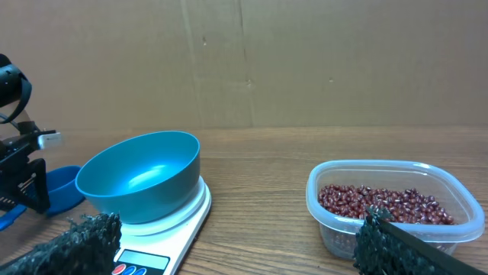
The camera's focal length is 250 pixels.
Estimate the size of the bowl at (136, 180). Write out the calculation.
Real size ≈ 13.5 cm
Opposite edges: (89, 200), (198, 156)
Size in pixels = √((198 − 89)² + (200 − 156)²) = 118 px
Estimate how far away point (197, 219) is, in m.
0.337
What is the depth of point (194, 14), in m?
0.573
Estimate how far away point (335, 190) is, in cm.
31.6
